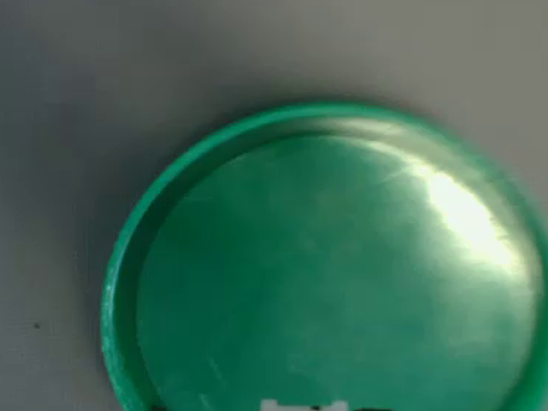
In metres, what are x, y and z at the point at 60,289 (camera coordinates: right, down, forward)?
(-0.041, 0.016, 0.172)

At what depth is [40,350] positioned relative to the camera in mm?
176

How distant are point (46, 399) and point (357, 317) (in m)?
0.07

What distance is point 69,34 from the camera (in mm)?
159

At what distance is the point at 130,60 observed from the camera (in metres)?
0.16

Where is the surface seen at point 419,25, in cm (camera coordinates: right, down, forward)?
(2.6, -3.2, 16.1)

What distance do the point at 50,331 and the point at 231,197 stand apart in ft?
0.15

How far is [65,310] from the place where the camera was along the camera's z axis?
6.84 inches

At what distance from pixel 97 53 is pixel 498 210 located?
0.08 meters

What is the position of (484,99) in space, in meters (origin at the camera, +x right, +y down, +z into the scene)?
(0.038, -0.019, 0.165)

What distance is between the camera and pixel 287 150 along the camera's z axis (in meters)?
0.16

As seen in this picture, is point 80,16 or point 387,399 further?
point 387,399

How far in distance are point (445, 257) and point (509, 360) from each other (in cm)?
2.6

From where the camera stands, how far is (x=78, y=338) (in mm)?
176

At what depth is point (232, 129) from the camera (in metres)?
0.16

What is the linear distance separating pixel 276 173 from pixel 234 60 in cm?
2.2

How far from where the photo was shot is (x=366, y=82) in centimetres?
16.3

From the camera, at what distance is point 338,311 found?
174 mm

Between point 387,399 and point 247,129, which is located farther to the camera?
point 387,399

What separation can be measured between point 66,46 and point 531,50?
8.3cm
